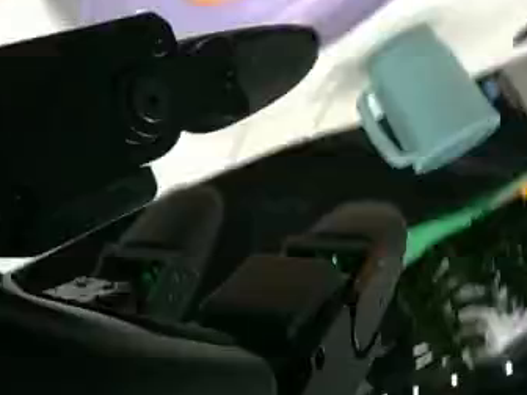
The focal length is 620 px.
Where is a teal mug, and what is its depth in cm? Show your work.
Location: (438, 113)
Edge pixels: (371, 138), (463, 69)
Size in pixels = sqrt((463 - 371)**2 + (138 - 69)**2) = 115 px
Real size ~ 8.8 cm
Distance = focal length * real size / size in pixels = 620 * 8.8 / 115 = 47.4 cm
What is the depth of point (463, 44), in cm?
58.9
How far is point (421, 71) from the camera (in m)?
0.471
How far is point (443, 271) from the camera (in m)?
4.405
